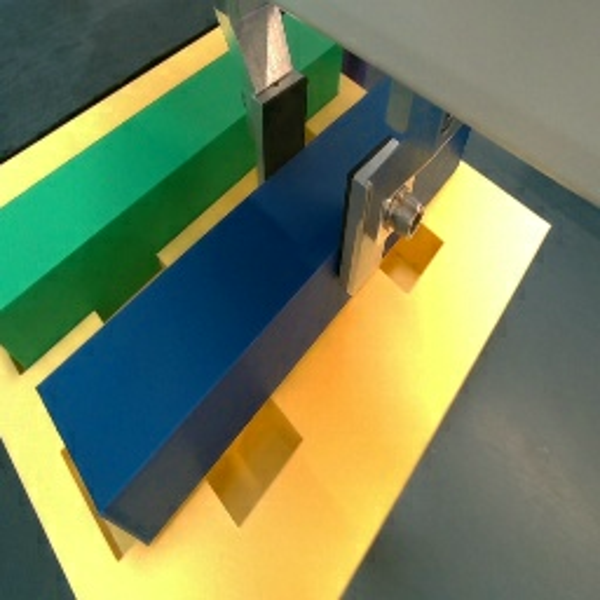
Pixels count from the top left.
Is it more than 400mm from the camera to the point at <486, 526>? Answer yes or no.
No

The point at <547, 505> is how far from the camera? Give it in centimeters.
18.1cm

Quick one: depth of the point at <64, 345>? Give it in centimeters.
15.2cm

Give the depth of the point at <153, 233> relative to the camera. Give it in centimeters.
16.6cm

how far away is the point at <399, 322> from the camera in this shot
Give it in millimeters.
160mm

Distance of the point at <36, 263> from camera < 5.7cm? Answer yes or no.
No

